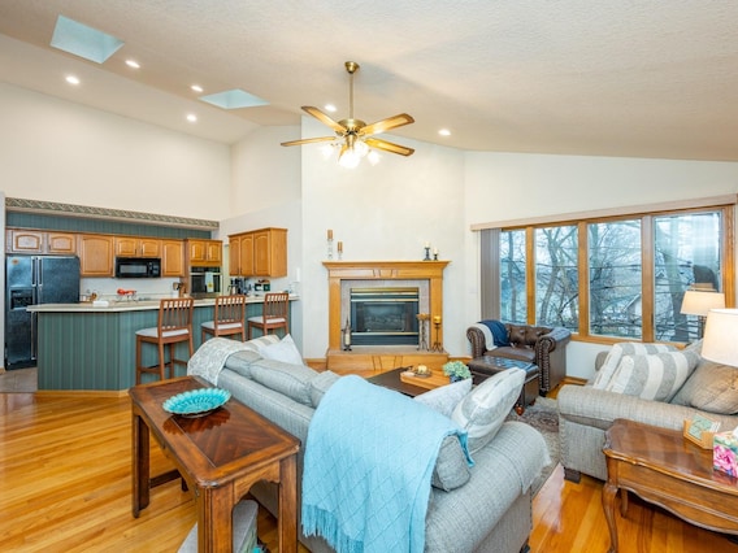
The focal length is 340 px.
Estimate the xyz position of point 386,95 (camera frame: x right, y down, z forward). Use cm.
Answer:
(17, -184, 350)

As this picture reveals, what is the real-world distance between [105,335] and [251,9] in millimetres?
3564

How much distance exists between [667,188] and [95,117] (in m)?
8.55

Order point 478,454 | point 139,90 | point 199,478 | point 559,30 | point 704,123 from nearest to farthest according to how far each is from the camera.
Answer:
point 199,478 → point 478,454 → point 559,30 → point 704,123 → point 139,90

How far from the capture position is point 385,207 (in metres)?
5.32

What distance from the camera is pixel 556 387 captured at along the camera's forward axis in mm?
4299

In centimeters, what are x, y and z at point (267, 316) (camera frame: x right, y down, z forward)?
(-143, 55, 473)

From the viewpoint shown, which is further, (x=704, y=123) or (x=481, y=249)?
(x=481, y=249)

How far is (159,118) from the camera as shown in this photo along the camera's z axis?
616cm

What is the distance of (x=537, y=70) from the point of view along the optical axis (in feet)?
8.27

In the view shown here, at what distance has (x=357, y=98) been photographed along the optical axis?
3.70 meters

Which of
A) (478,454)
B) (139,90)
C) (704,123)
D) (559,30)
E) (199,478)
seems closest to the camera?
(199,478)

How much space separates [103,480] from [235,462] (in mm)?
1819

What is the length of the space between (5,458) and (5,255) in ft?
12.9

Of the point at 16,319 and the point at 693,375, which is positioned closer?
the point at 693,375

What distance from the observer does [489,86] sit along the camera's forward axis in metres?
2.91

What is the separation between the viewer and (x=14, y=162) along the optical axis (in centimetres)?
503

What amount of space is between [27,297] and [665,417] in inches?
290

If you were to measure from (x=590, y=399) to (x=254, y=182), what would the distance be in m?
6.37

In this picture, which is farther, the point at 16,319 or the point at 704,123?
the point at 16,319

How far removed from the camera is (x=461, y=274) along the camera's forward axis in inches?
218

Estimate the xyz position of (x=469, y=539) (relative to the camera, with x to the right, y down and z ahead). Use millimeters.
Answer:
(340, 898, 1190)

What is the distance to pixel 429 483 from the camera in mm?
1119
